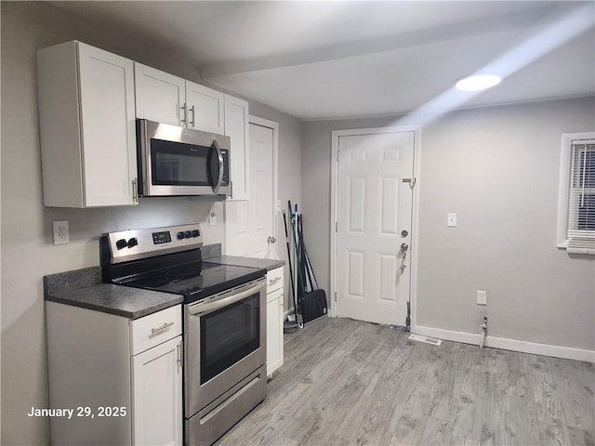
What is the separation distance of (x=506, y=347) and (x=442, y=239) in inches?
43.2

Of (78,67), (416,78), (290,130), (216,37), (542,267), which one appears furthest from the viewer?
(290,130)

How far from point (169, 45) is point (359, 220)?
2501 mm

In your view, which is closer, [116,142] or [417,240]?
[116,142]

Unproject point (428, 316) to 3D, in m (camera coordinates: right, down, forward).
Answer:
(1.28, 0.91, 3.91)

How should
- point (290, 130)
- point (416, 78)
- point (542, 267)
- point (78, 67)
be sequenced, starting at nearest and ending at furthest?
point (78, 67), point (416, 78), point (542, 267), point (290, 130)

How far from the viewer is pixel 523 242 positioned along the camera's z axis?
348 cm

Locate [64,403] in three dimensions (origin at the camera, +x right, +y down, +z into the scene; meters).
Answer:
(-1.13, 0.88, 1.95)

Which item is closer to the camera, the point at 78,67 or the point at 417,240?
the point at 78,67

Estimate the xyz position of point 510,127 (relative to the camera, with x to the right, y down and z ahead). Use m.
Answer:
(1.84, -0.82, 3.46)

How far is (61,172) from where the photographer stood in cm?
187

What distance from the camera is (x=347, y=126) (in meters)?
4.20

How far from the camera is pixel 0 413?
1813 mm

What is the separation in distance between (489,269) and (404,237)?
81cm

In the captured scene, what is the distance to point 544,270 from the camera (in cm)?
342

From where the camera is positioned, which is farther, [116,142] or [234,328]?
[234,328]

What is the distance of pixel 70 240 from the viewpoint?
2043 mm

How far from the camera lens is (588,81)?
2.77m

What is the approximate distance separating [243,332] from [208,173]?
1.00 meters

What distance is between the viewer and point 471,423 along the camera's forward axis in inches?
95.2

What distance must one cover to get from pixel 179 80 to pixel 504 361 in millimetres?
3252

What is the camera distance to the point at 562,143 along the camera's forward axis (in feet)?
10.8

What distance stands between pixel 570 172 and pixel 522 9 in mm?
1929
